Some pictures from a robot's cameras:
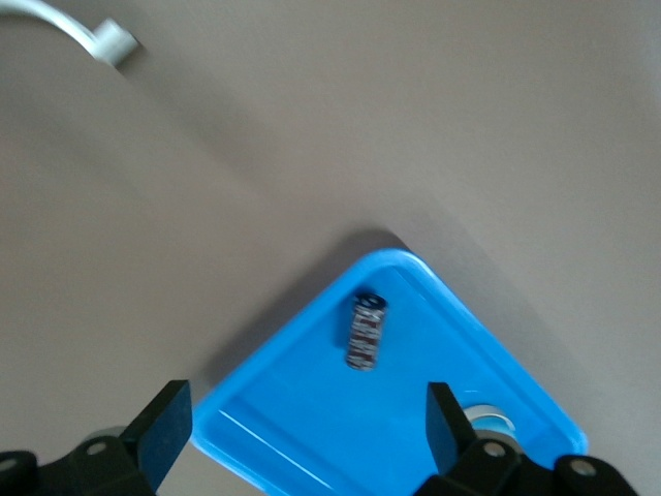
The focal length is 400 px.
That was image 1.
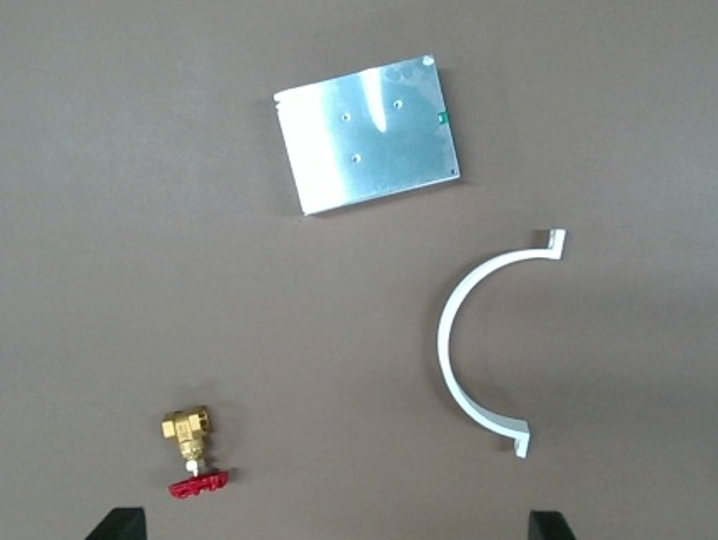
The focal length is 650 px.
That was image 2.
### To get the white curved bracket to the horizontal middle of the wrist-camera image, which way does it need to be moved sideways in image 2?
left

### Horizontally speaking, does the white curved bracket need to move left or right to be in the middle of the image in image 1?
right

